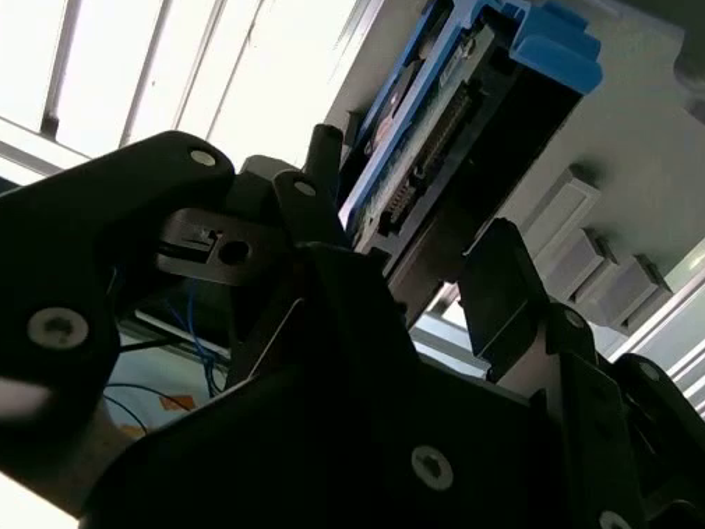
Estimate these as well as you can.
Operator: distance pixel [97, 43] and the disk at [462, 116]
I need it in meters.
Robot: Roughly 0.222m.
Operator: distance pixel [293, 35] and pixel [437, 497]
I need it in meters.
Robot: Roughly 0.235m.
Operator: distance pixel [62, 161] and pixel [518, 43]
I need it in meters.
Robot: Roughly 0.276m.
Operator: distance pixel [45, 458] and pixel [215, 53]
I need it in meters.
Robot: Roughly 0.235m.
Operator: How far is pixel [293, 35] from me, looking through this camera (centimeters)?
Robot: Roughly 25.3cm.
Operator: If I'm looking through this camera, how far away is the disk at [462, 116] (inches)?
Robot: Roughly 4.4in.
